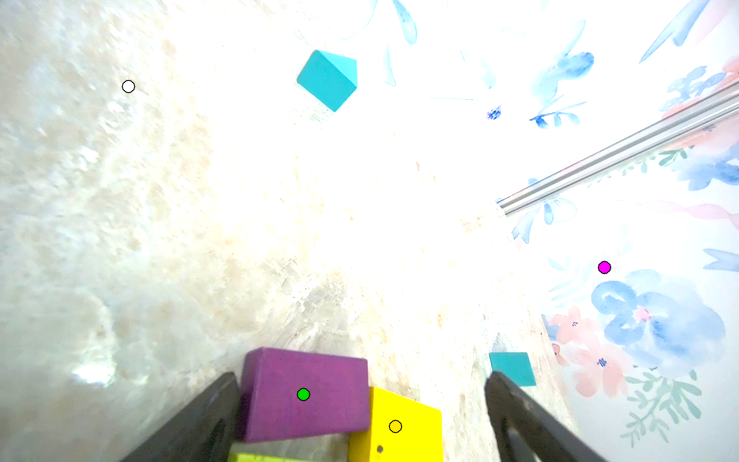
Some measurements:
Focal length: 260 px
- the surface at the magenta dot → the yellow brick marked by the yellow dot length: 558 millimetres
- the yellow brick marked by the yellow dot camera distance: 133 millimetres
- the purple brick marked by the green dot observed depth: 103 millimetres
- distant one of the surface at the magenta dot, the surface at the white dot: The surface at the magenta dot
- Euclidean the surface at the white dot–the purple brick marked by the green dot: 149 millimetres
